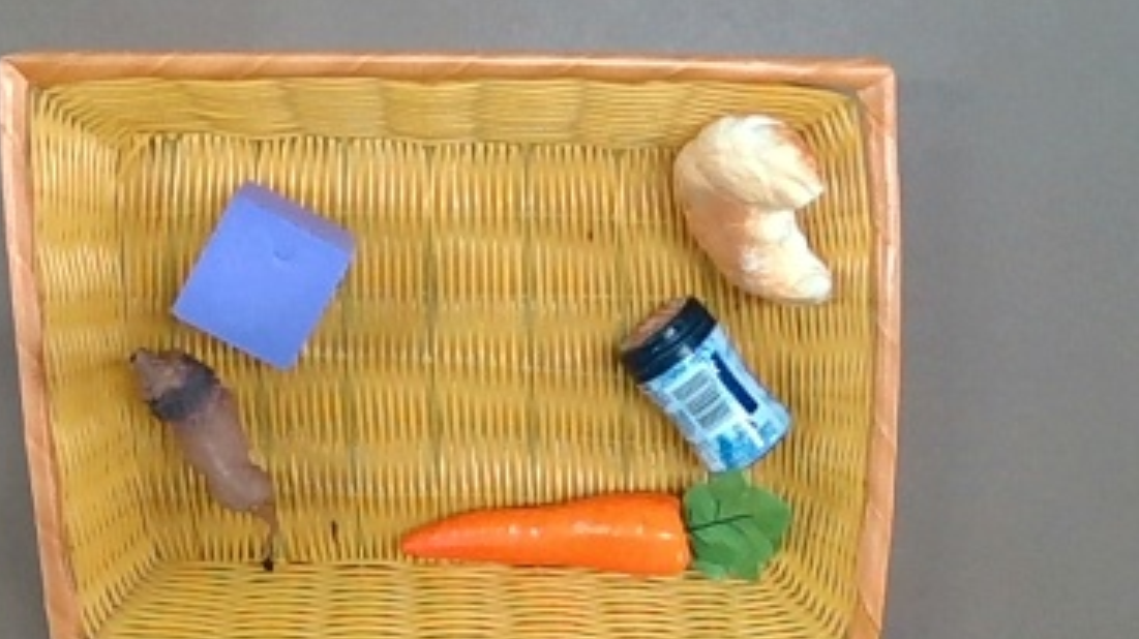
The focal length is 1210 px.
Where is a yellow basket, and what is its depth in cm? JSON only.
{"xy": [498, 184], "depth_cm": 58.6}
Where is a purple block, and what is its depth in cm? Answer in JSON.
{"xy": [265, 280], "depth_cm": 53.5}
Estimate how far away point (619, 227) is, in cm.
59.1
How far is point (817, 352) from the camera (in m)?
0.572
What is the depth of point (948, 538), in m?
0.621
